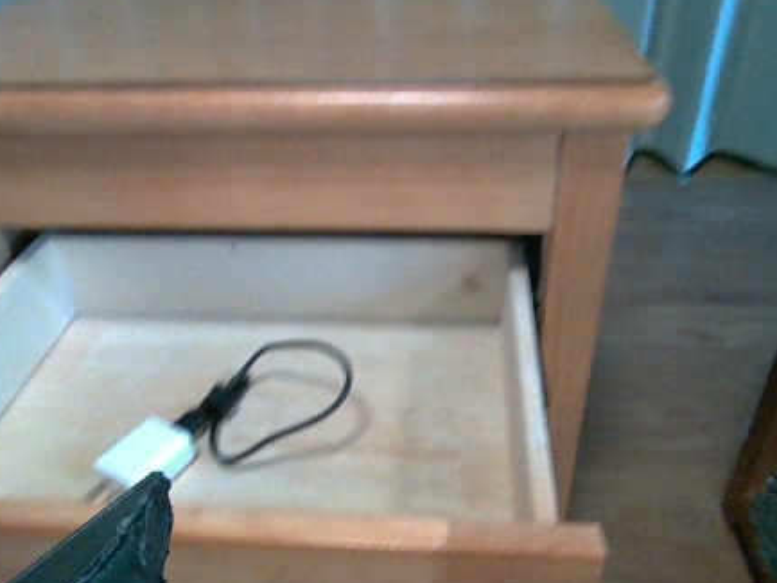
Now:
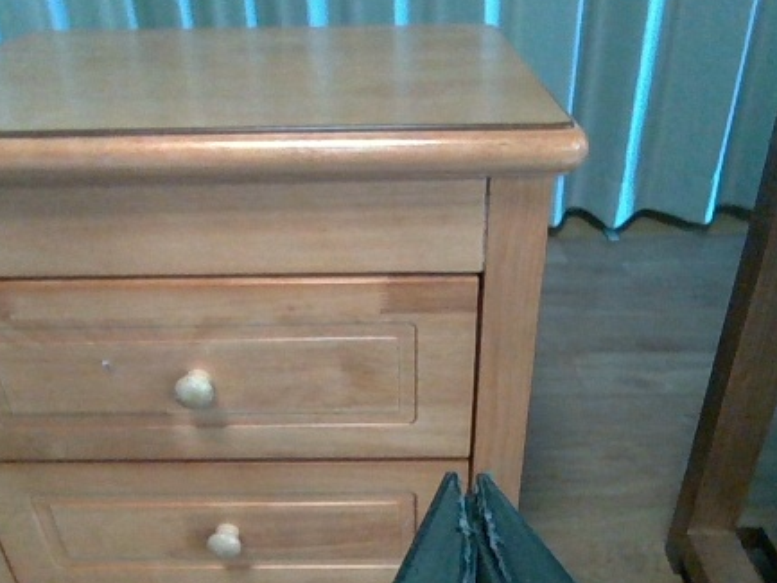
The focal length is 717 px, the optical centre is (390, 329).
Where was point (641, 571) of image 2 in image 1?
[695, 528]
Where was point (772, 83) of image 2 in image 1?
out of view
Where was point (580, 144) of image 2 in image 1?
[662, 100]
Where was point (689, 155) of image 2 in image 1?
[773, 93]
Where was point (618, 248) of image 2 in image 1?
[687, 192]
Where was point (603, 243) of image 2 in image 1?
[672, 186]
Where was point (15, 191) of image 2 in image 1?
[84, 142]
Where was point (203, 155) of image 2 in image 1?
[269, 109]
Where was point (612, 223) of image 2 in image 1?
[683, 165]
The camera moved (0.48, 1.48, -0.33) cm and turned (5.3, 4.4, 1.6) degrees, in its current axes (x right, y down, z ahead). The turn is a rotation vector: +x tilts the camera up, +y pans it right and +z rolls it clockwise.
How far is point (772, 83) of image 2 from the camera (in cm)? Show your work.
In image 1: out of view, so can't triangulate
Depth by eye ≈ 129.9 cm
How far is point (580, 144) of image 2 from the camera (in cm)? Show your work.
In image 1: (662, 100)
Lens distortion: small
With the camera's turn undone = (662, 100) rotated by (-5.3, -4.4, -1.6) degrees = (590, 170)
Shift in y = 170 − 144 = 26 px
Pixels from centre = 170 − 329 = -159 px
Depth = (focal length × move down − pixels from centre × move ahead) ÷ shift = (717 × 1.48 − (-159) × (-0.33)) ÷ 26 = (1061.16 − 52.47) ÷ 26 = 1008.69 ÷ 26 = 38.8 cm
